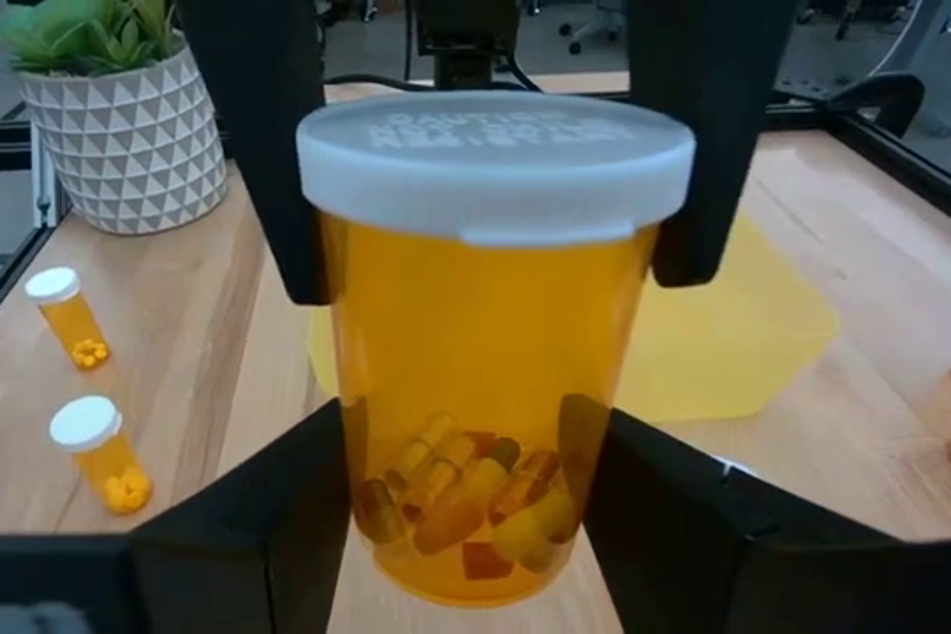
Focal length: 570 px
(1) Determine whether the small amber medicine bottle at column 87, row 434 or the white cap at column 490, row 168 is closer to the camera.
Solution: The white cap.
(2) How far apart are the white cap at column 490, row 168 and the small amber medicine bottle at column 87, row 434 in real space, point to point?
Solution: 238 mm.
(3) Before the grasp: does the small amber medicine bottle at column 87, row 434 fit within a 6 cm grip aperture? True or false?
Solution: True.
